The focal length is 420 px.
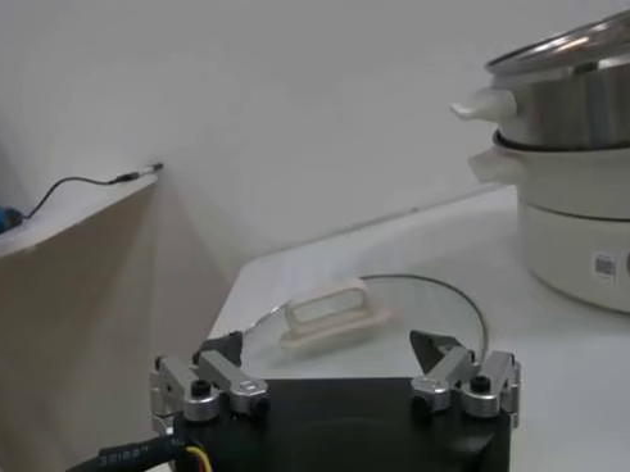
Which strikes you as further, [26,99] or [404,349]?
[26,99]

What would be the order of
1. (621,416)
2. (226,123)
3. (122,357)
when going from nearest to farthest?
(621,416) → (226,123) → (122,357)

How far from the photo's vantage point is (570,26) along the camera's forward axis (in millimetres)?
652

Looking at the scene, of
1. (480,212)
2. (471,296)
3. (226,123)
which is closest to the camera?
(471,296)

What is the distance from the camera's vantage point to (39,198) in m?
0.801

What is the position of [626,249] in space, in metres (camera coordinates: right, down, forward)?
(0.231, 0.010, 0.319)

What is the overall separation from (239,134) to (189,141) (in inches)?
3.64

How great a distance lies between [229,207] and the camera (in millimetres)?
782

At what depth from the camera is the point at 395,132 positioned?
721 mm

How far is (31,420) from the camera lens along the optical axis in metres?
0.988

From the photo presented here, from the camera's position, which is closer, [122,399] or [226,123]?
[226,123]

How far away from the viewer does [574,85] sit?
30.3cm

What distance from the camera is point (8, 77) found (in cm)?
72.9

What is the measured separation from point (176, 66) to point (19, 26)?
27.6 centimetres

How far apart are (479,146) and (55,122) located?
748 millimetres

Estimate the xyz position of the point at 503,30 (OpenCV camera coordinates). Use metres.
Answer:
(0.289, -0.315, 0.659)

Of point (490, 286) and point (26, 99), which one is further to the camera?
point (26, 99)

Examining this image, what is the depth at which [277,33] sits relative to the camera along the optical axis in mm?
682

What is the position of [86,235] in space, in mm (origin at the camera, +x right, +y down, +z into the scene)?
(-452, -1, 819)

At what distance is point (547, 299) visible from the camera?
407mm

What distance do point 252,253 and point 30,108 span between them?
0.478m

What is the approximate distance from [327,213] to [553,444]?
1.803 feet

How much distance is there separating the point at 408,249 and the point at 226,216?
1.144 ft
